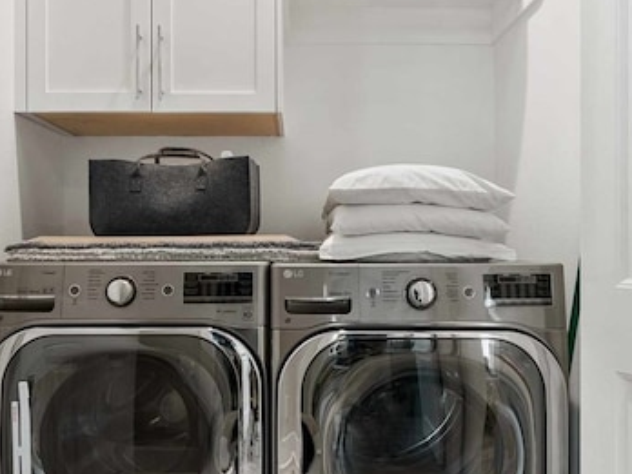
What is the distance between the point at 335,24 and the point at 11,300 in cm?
133

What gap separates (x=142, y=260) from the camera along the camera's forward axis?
4.94ft

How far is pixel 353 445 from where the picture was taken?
1456 mm

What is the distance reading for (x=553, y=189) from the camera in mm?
1766

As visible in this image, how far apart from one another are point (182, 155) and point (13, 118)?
1.52ft

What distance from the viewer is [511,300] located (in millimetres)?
1453

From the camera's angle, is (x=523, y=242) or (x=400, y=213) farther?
(x=523, y=242)

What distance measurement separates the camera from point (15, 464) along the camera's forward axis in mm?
1427

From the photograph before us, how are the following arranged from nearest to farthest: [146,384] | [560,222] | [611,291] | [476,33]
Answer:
1. [611,291]
2. [146,384]
3. [560,222]
4. [476,33]

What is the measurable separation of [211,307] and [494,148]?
3.92 feet

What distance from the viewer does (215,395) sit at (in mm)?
1438

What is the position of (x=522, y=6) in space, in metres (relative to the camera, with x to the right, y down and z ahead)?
(0.58, -0.65, 1.91)

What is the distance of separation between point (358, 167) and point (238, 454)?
108 cm

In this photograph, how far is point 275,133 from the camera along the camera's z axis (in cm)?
216

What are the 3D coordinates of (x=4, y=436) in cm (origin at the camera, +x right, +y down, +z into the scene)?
(-67, 43, 144)

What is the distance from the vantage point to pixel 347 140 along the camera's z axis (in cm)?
222

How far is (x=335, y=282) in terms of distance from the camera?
1.46 metres

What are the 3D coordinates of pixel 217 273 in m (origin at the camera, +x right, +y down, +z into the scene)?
(-0.21, 0.08, 1.46)

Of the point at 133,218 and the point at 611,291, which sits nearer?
the point at 611,291

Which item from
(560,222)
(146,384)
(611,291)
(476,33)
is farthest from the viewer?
(476,33)

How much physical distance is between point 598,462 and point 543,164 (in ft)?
3.08

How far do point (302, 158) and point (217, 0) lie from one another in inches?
23.4

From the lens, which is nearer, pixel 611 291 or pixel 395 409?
pixel 611 291
